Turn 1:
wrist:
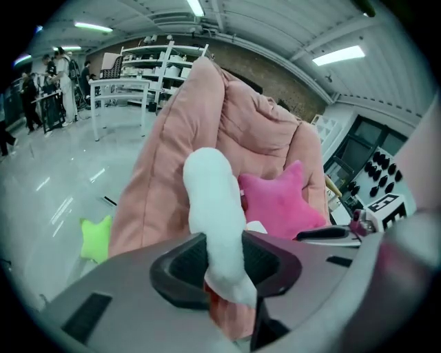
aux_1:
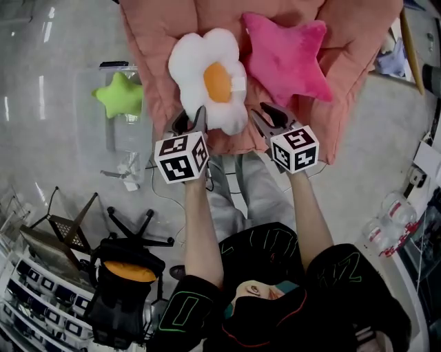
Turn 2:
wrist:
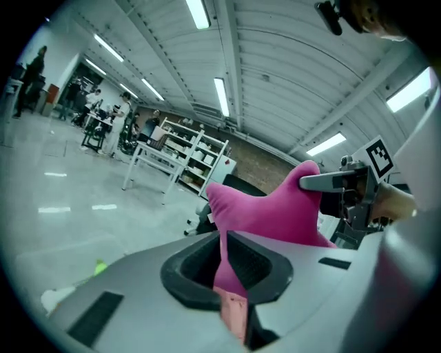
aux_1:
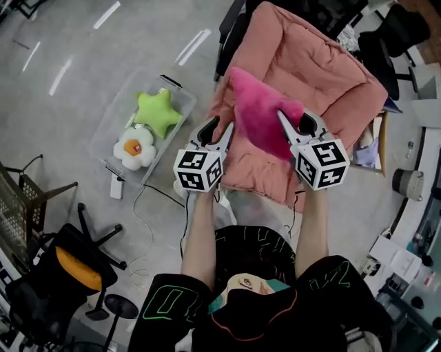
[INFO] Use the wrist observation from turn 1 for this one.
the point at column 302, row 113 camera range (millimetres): 2455
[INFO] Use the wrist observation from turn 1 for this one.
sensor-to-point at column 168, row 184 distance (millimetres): 156
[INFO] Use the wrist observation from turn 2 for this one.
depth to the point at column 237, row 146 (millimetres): 3702
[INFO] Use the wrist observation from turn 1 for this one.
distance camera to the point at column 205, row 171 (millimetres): 123
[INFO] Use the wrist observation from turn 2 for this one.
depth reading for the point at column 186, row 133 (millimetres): 3679
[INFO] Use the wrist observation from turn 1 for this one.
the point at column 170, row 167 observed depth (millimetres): 165
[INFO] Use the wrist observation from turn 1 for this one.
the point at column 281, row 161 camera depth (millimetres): 438
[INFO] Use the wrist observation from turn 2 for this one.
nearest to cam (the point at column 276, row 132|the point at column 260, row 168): point at column 276, row 132
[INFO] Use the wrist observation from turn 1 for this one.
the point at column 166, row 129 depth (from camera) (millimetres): 166
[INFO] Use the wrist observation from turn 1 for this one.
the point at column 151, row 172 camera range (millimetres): 141
